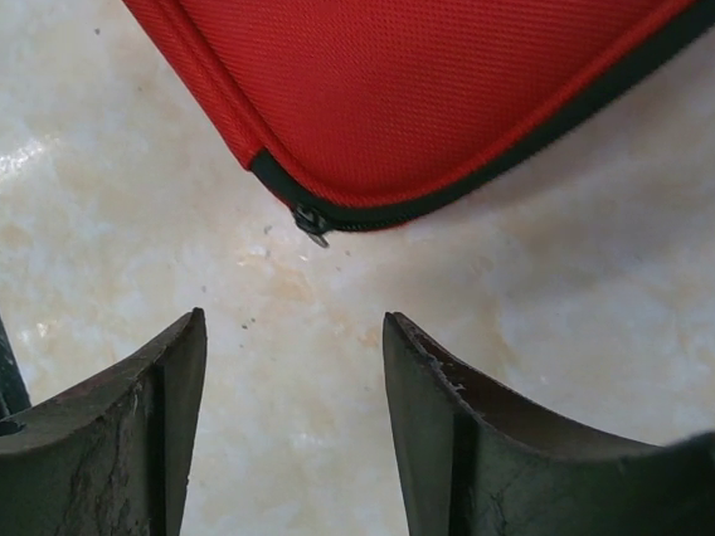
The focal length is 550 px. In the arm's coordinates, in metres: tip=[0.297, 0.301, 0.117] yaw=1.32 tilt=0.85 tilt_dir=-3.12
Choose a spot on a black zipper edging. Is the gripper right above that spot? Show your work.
Black zipper edging: pixel (321, 218)
Where the gripper would land: (364, 280)
Offset right in the image ≈ 0.005 m (as if seen from straight overhead; perspective puts the point's pixel left of the landing spot)
Offset up in the image ≈ 0.029 m
Image right, in the arm's axes = (cos(yaw), sin(yaw)) = (cos(1.32), sin(1.32)) = (0.248, 0.969)
Image up, in the arm's axes = (-sin(yaw), cos(yaw)) = (-0.969, 0.248)
Move = offset right × image right + offset up × image up = 0.005 × (0.248, 0.969) + 0.029 × (-0.969, 0.248) = (-0.027, 0.012) m
Goal = tip + move = (0.297, 0.301) + (-0.027, 0.012) = (0.270, 0.313) m
Length of the move = √((-0.027)² + 0.012²) = 0.030 m
Lined up (within 0.02 m)? 0.030 ≥ 0.02, so no
